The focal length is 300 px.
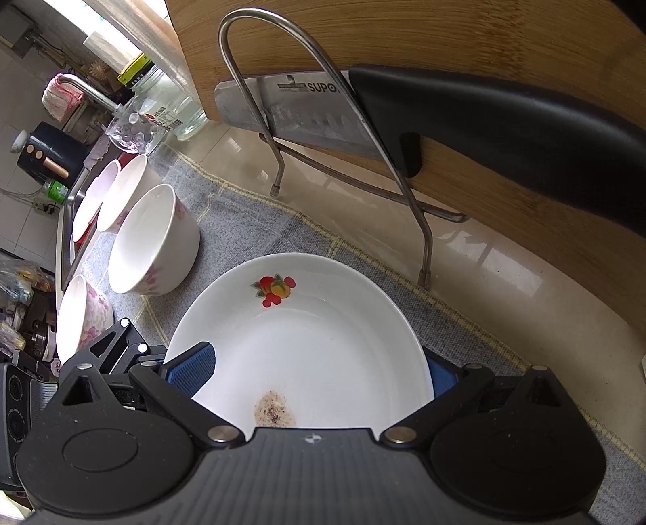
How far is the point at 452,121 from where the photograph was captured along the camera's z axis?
0.07 m

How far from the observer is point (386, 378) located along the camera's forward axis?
12.3 cm

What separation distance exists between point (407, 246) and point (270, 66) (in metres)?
0.13

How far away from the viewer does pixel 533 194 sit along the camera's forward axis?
7.7 cm

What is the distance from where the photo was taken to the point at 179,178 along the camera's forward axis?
328mm

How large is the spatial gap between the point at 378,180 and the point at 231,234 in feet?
0.41

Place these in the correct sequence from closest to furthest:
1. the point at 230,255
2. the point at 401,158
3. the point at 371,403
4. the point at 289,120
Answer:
the point at 401,158, the point at 371,403, the point at 289,120, the point at 230,255

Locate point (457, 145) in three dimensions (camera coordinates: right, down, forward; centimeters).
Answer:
(4.2, -3.8, 7.4)

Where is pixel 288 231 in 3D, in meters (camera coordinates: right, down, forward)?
(-0.018, -0.033, 0.216)

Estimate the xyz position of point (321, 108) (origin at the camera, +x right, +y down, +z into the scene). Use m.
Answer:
(0.004, -0.075, 0.118)

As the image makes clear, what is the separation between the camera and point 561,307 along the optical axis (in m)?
0.12

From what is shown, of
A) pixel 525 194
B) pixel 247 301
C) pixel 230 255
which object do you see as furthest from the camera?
pixel 230 255

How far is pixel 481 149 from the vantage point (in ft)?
0.22

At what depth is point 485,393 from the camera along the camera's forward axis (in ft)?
0.24

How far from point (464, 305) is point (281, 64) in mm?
154

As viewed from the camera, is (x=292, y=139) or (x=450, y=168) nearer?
(x=450, y=168)

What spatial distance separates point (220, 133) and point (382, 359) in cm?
33.4

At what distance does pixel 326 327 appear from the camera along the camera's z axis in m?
0.15

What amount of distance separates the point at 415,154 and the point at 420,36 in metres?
0.05

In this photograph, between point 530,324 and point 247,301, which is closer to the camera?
point 530,324

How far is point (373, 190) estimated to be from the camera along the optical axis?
0.16 m

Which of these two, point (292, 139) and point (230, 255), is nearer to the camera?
point (292, 139)

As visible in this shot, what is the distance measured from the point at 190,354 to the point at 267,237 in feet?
0.43
